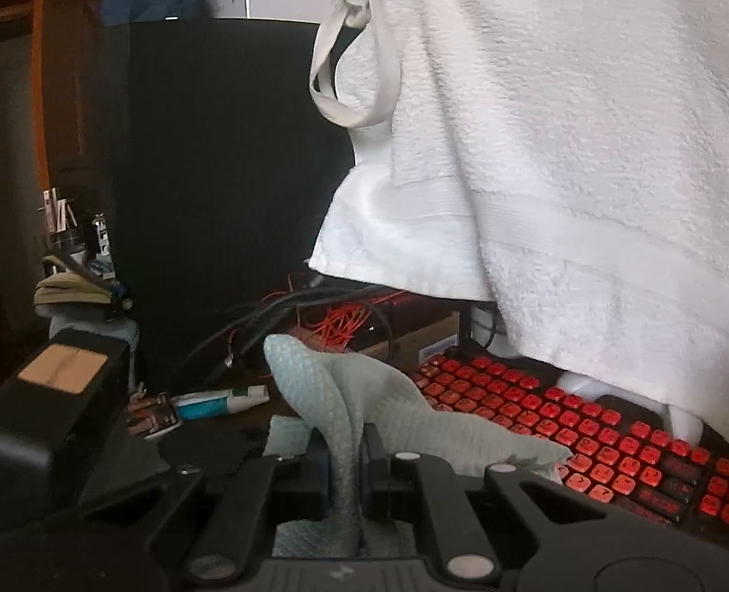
<question>Camera-to-point 675,285 range?</question>
<answer>10.9 in.</answer>
<question>Compute the depth of point 708,346 in camera coordinates.</question>
<answer>10.6 in.</answer>
<question>Find the real distance, not the image one, between point 675,285 and point 348,439.</question>
<answer>11.7 in.</answer>
<question>So how far away from us is point 348,439 in this picture?</question>
<answer>4.5 in.</answer>
<question>How far away from the viewer does point 140,139 sit?</question>
<answer>14.2 in.</answer>
<question>Please tell me the depth of point 519,394 as seen from the camera.</question>
<answer>13.8 in.</answer>
<question>Check which of point 281,486 and point 466,217 is farther from the camera.</question>
<answer>Point 466,217.</answer>
